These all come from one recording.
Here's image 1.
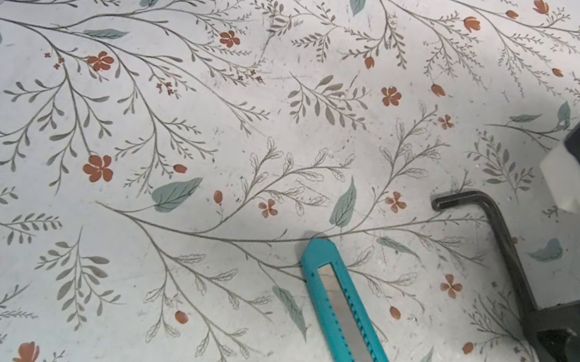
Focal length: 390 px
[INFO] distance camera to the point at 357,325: 22.6 cm
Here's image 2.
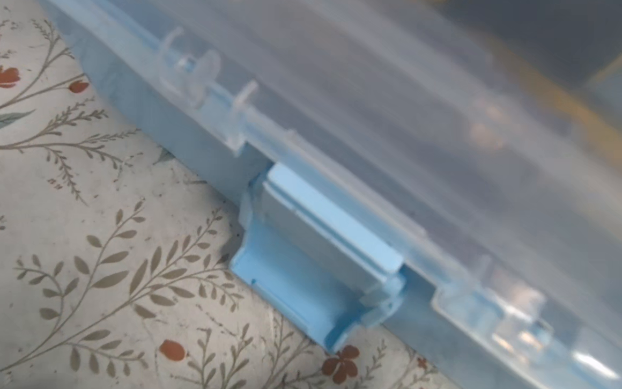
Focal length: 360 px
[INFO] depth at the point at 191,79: 7.5 cm
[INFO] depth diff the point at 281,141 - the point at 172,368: -5.1 cm
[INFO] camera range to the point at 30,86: 15.5 cm
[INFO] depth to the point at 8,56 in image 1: 28.2 cm
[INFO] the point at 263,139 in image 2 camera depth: 7.2 cm
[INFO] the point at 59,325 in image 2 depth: 12.1 cm
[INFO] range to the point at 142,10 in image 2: 8.2 cm
